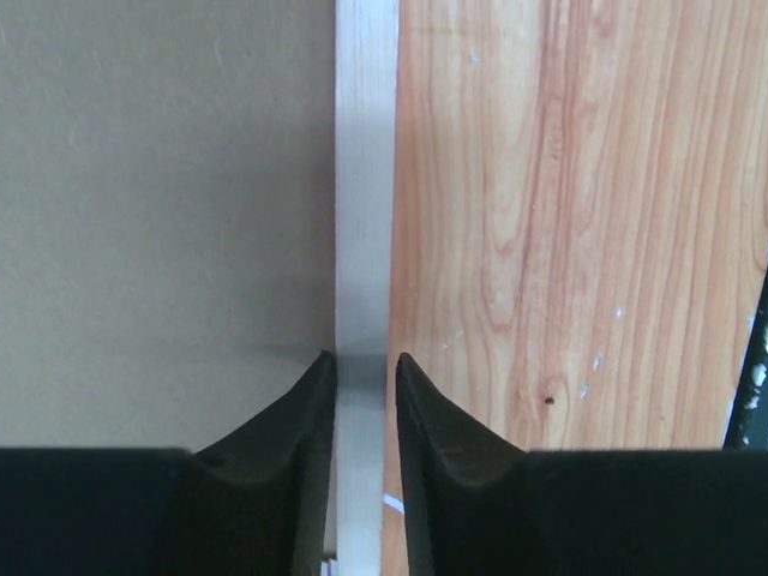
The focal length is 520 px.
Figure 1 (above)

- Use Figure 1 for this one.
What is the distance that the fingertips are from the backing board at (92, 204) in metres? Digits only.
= 0.088
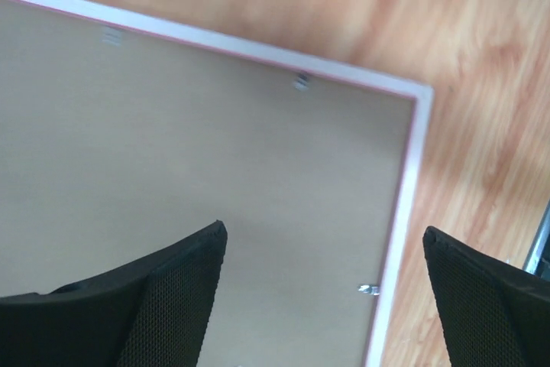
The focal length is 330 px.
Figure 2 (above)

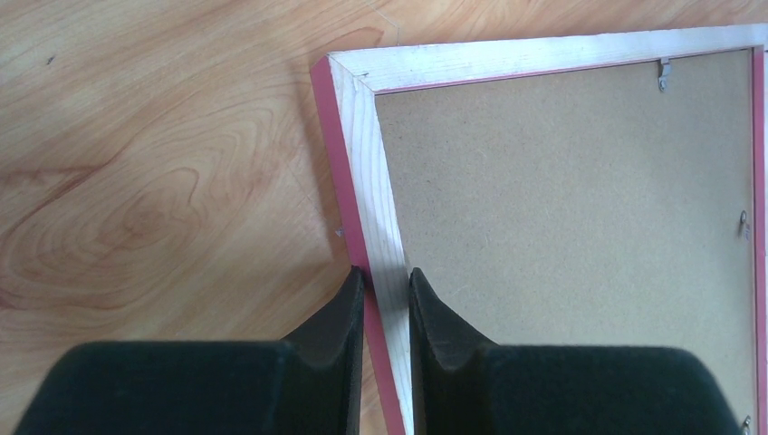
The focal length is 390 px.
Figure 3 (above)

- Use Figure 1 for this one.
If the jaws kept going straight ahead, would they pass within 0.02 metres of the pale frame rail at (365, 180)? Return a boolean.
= false
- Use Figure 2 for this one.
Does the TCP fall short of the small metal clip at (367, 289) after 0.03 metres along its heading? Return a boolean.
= true
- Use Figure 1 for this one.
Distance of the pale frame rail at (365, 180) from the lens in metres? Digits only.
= 0.142
